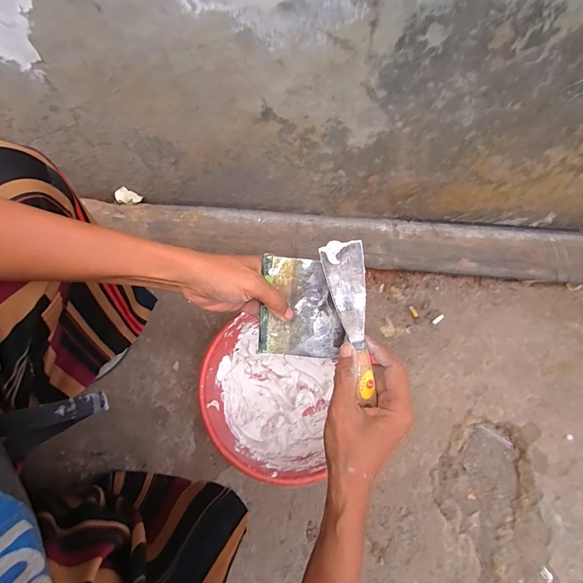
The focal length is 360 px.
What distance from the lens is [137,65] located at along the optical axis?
39.3 centimetres

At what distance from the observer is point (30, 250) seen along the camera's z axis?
27.2cm

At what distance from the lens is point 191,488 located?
51.9 centimetres

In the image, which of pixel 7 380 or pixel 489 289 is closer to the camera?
pixel 7 380

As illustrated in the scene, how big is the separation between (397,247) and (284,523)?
0.479m

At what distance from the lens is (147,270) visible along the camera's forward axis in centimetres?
31.0

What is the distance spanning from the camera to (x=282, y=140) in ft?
1.591

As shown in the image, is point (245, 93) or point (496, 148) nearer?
point (245, 93)

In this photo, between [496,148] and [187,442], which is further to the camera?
[187,442]

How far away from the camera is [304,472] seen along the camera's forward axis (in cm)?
47.9

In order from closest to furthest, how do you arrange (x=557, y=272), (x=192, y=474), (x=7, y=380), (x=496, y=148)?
(x=7, y=380) → (x=496, y=148) → (x=192, y=474) → (x=557, y=272)

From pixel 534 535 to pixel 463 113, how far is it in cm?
61.7

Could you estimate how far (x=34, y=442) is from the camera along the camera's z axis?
1.150ft

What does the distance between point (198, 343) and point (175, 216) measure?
0.224 m

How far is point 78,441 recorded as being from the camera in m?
0.555

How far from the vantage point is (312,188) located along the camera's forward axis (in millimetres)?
576

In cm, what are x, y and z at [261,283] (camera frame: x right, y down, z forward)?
(-2.7, -0.6, 31.0)

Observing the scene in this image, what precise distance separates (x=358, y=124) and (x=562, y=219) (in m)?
0.426

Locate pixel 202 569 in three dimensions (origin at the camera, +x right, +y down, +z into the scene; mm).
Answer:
(-84, 260, 319)

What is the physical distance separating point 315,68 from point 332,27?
0.045m

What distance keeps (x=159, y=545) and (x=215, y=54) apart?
546 mm

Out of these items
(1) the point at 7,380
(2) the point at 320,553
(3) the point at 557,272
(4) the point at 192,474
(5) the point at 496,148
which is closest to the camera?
(2) the point at 320,553

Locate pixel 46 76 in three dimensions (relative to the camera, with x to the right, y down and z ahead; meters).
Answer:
(-0.284, -0.249, 0.411)
